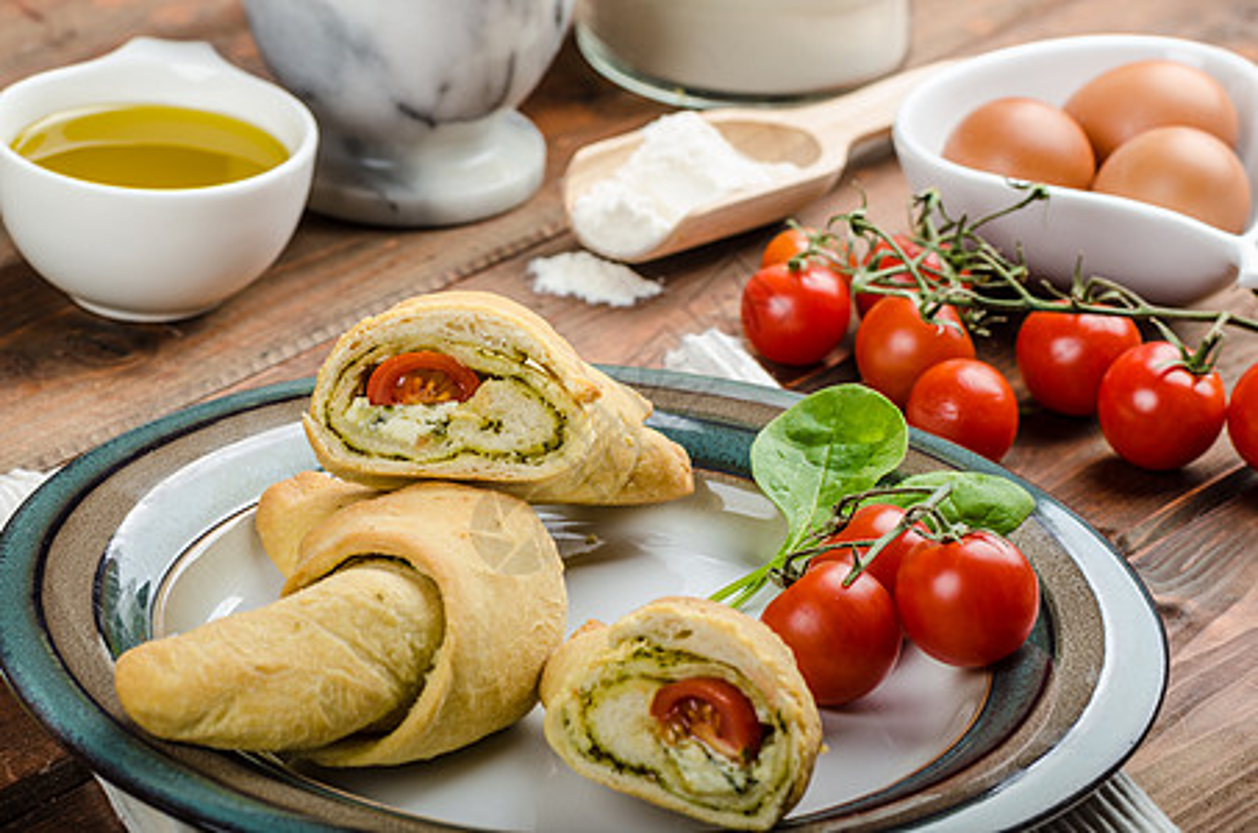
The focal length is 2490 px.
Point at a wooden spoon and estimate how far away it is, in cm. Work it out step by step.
Pixel: (759, 142)
Endpoints: (570, 217), (948, 62)
Size in pixels = √((948 - 570)² + (217 - 62)²) = 409 px
Physical size ≈ 13.2 cm
Distance = focal length · physical size / size in pixels = 2490 · 13.2 / 409 = 80.4 cm
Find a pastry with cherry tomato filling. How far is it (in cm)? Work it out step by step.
Pixel: (484, 409)
Endpoints: (320, 370), (687, 456)
Size in pixels = √((687 - 320)² + (456 - 370)²) = 377 px
Physical size ≈ 8.6 cm
Distance = focal length · physical size / size in pixels = 2490 · 8.6 / 377 = 56.8 cm
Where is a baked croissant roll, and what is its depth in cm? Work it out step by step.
Pixel: (370, 640)
Endpoints: (137, 723), (559, 567)
Size in pixels = √((559 - 137)² + (723 - 567)²) = 450 px
Physical size ≈ 9.4 cm
Distance = focal length · physical size / size in pixels = 2490 · 9.4 / 450 = 52.0 cm
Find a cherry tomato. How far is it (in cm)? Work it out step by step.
Pixel: (967, 598)
Endpoints: (895, 592), (1037, 603)
Size in pixels = √((1037 - 895)² + (603 - 592)²) = 142 px
Physical size ≈ 3.1 cm
Distance = focal length · physical size / size in pixels = 2490 · 3.1 / 142 = 54.4 cm
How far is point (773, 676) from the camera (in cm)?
49.5
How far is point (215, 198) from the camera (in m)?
0.68
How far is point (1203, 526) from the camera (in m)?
0.65
